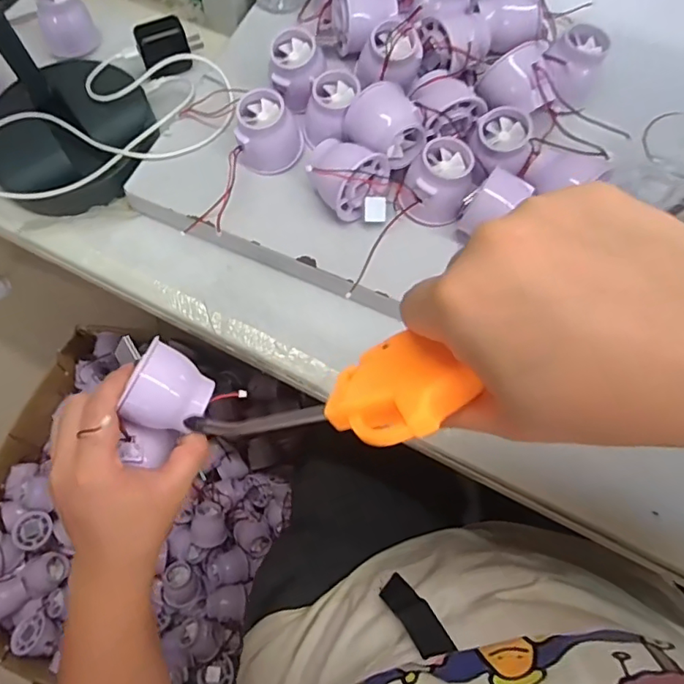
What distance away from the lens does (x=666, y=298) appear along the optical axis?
0.16 metres

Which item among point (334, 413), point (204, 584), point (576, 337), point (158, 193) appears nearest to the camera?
point (576, 337)

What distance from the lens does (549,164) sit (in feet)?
1.41

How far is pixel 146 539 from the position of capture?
0.33 meters

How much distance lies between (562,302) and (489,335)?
23 millimetres

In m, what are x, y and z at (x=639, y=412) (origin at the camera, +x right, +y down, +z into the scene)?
(0.085, 0.020, 0.161)

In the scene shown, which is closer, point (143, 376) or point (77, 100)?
point (143, 376)

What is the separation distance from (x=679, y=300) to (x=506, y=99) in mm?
362

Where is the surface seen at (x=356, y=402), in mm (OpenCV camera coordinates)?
(6, 25, 224)

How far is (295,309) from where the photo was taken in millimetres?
454

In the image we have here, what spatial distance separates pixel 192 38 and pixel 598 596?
2.071 feet

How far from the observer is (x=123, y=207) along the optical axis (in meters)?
0.49

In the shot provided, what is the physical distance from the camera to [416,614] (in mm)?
404

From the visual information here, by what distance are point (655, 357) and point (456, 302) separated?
5.7 centimetres

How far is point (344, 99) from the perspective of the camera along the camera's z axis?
0.45 m

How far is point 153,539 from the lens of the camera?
1.109 ft

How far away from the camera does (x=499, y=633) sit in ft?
1.27

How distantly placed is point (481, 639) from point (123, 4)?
707 millimetres

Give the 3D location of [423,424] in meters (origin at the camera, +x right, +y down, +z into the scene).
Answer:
(0.030, 0.031, 0.205)

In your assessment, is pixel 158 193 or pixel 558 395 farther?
pixel 158 193

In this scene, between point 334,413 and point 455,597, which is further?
point 455,597

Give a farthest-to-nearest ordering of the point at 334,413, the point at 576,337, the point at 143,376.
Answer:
1. the point at 143,376
2. the point at 334,413
3. the point at 576,337

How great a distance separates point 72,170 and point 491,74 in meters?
0.39
